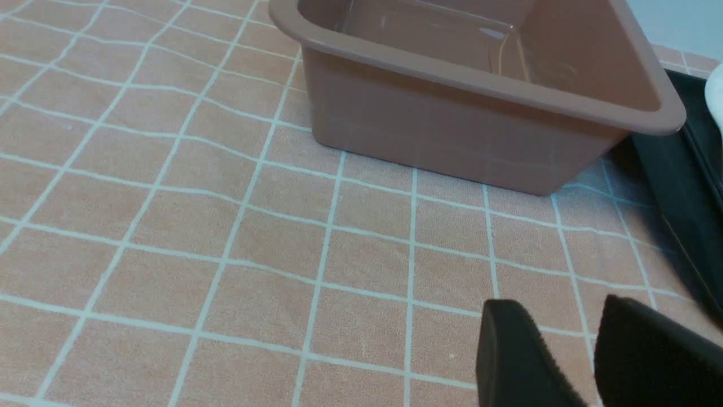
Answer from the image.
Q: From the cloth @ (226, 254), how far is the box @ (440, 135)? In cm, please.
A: About 13.6 cm, straight-line.
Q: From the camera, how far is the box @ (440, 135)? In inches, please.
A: That's 11.5 in.
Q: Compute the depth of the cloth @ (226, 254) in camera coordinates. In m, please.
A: The depth is 0.254 m.
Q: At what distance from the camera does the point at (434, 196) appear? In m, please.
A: Estimated at 0.319 m.
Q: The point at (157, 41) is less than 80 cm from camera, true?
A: yes
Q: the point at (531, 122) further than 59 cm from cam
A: no
